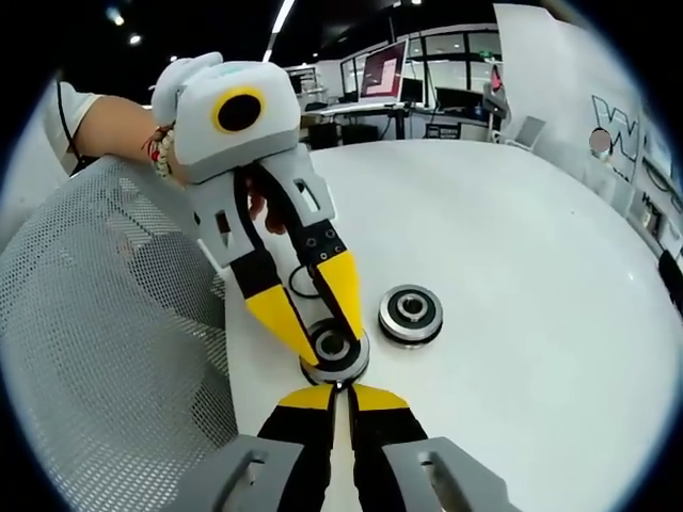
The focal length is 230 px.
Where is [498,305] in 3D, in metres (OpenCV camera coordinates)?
(0.127, 0.027, 0.152)

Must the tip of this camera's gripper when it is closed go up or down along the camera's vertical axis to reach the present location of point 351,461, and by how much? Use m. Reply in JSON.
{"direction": "down", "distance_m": 0.040}

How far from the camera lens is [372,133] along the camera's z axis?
2060mm

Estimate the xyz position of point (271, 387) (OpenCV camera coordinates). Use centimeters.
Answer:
(-4.6, 7.3, 12.4)

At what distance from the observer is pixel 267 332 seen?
15.4 centimetres

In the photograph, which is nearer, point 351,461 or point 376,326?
point 351,461

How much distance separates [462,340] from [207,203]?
184mm

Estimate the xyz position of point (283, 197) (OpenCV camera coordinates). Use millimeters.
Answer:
(-36, -44, 126)

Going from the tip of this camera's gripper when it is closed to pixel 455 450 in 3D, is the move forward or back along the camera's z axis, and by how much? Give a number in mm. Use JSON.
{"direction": "back", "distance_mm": 82}

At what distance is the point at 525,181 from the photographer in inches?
14.23

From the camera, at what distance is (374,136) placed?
6.757 feet

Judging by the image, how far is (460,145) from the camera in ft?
1.828

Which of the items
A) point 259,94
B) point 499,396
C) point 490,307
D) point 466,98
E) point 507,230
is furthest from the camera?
point 466,98

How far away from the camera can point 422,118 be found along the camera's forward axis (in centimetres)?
150.3

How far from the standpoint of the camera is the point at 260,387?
4.86 inches

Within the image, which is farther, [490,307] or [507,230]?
[507,230]

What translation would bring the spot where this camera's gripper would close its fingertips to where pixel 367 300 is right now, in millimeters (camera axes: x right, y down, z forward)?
(14, -40, 44)

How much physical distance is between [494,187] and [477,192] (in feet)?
0.215

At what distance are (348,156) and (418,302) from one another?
1.382 feet

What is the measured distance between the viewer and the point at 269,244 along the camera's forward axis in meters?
0.231

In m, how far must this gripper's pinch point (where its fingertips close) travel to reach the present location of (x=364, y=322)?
0.041

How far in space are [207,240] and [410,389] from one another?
0.146 metres

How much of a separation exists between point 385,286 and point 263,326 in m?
0.100

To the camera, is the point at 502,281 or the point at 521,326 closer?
the point at 521,326

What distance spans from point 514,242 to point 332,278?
22.7cm

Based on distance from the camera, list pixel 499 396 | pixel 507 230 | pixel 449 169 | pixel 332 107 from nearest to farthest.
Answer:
pixel 499 396, pixel 507 230, pixel 449 169, pixel 332 107

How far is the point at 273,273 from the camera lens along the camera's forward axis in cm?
11.2
